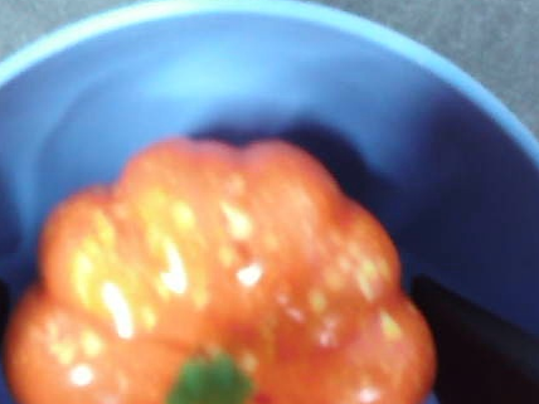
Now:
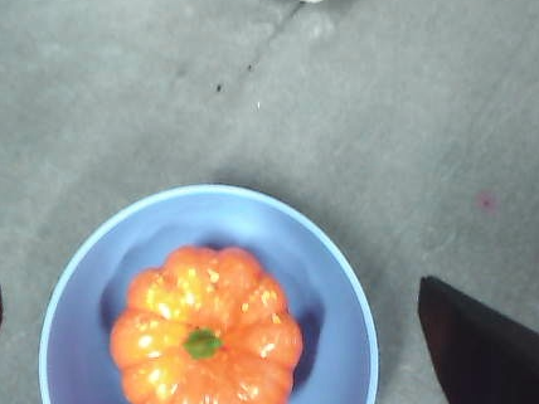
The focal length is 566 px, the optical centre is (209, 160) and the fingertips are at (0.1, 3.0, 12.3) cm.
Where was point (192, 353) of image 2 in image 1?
out of view
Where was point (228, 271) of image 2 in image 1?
[273, 210]
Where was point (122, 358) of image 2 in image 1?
out of view
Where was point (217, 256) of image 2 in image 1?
[242, 167]
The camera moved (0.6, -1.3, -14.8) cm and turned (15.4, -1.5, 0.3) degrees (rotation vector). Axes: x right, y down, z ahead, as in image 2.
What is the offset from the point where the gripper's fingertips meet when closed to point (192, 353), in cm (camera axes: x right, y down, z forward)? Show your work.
Same point in image 1: out of view, so can't triangulate
Estimated depth ≈ 22.2 cm
Right of the camera = (x - centre x) * depth / focal length = (192 - 209) * 22.2 / 566 = -0.7 cm
Down from the camera = (y - centre y) * depth / focal length = (353 - 160) * 22.2 / 566 = 7.6 cm
From the fingertips = (right, down, depth) - fingertips = (-0.7, 7.6, 22.2) - (0.1, 3.0, 12.3) = (-0.8, 4.6, 9.9) cm
Between the fingers? no
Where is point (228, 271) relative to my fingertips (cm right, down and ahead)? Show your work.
Same point in image 1: (273, 210)
Lens distortion: small
Corrected for the turn = (273, 210) rotated by (-15.4, 1.5, -0.3) degrees = (293, 371)
Parallax in y = 371 - 271 = 100 px
Pixels from centre = 371 - 160 = 211 px
Depth = (focal length * move down - pixels from centre * move ahead) / parallax = (566 * (-1.3) - 211 * (-14.8)) / 100 = (-735.8 - (-3122.8)) / 100 = 2387 / 100 = 23.9 cm
Right of the camera = (x - centre x) * depth / focal length = (228 - 209) * 23.9 / 566 = 0.8 cm
Down from the camera = (y - centre y) * depth / focal length = (271 - 160) * 23.9 / 566 = 4.7 cm
From the fingertips = (right, down, depth) - fingertips = (0.8, 4.7, 23.9) - (0.1, 3.0, 12.3) = (0.7, 1.7, 11.6) cm
Between the fingers? no
